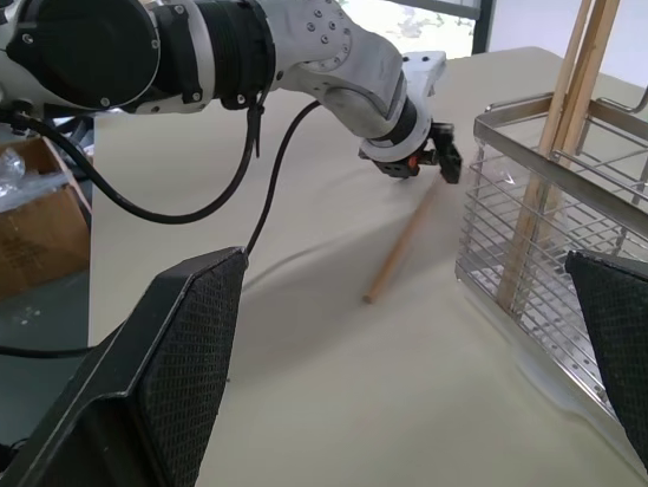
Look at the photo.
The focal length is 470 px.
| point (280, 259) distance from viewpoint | 0.39 m. |
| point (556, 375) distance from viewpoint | 0.29 m. |
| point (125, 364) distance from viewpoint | 0.06 m. |
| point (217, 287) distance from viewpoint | 0.09 m. |
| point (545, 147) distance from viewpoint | 0.29 m. |
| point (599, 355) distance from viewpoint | 0.09 m. |
